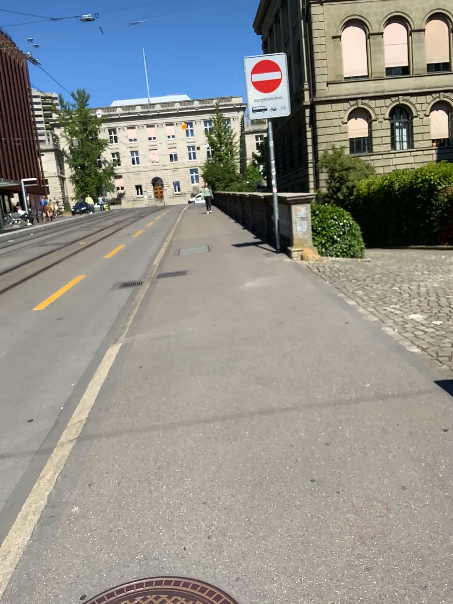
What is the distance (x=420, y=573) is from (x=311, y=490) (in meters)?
0.59

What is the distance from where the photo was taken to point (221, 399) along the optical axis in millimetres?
3328

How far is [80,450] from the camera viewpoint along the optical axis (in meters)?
2.87

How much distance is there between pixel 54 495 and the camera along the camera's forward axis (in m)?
2.49

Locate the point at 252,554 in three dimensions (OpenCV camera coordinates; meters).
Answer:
(0.10, 0.97, 1.92)

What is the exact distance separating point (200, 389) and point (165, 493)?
1.19 m

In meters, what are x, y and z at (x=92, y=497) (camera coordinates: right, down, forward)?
(-0.65, 0.94, 2.41)

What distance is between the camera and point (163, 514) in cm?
222

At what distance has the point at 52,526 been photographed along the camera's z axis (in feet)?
7.38

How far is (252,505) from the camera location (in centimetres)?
221

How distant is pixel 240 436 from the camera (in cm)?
281

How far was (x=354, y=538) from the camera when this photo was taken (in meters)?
1.94

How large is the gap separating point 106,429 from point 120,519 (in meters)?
0.91

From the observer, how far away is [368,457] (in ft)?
8.06

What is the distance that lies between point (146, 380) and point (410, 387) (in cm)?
187

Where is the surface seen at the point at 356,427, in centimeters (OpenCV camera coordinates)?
(71, 70, 277)
